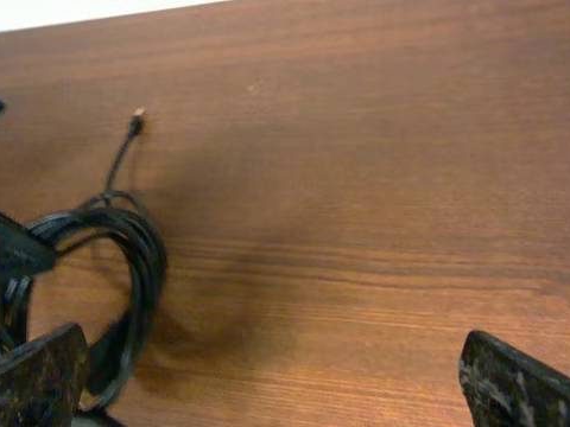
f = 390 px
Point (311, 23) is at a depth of 47.4 cm.
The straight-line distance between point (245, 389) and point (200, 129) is 26.2 cm.
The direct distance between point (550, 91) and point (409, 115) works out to 12.4 cm.
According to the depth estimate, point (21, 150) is 44.4 cm from the camera.
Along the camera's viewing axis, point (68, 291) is 32.2 cm out.
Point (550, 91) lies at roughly 34.7 cm from the camera.
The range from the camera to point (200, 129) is 40.5 cm.
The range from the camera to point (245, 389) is 25.4 cm.
